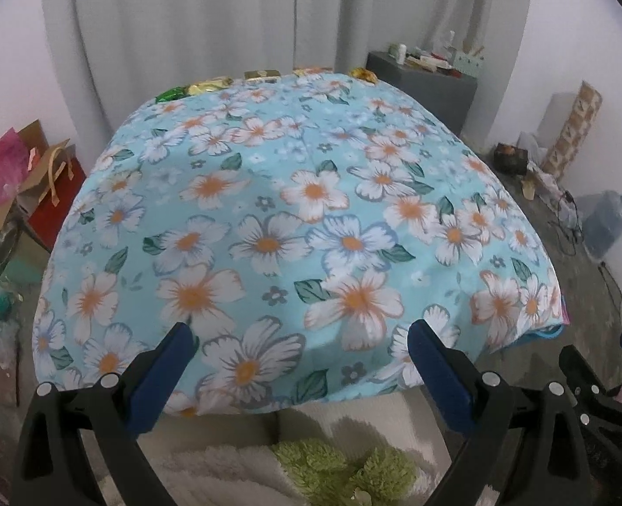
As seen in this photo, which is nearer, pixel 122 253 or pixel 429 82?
pixel 122 253

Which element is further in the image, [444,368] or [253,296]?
[253,296]

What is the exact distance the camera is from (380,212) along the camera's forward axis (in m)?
0.24

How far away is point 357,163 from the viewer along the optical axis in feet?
0.95

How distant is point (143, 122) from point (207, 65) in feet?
2.52

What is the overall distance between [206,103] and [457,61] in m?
1.35

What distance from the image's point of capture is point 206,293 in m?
0.18

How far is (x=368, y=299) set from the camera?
7.25 inches

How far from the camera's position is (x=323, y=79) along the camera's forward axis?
0.44m

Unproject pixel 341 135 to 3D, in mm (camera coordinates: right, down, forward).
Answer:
(40, -152, 325)

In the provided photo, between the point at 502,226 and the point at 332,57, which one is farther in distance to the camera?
the point at 332,57

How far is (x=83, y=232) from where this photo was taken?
21.4cm

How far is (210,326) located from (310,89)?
43.2 cm

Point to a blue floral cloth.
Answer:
(291, 216)

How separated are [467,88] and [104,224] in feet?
5.17

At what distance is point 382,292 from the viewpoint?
189 millimetres

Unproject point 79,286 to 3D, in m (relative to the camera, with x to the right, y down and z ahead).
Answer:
(-0.213, 0.032, 0.179)

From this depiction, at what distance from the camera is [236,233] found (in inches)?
8.67
